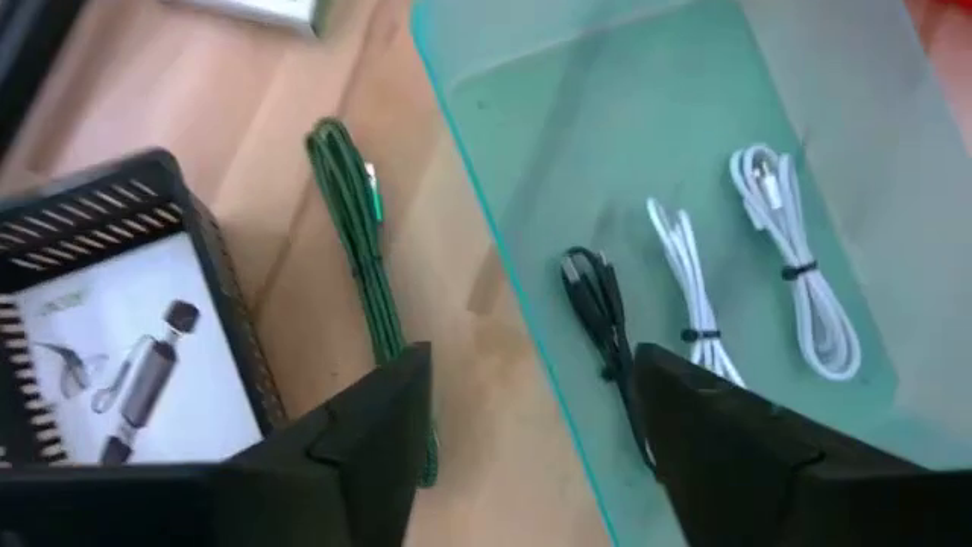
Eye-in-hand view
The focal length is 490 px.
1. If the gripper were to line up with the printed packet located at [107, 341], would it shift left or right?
Left
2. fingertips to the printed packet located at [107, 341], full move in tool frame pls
Left: 6.9 inches, then down: 1.6 inches, then forward: 3.5 inches
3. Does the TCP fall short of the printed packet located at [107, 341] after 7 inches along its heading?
No
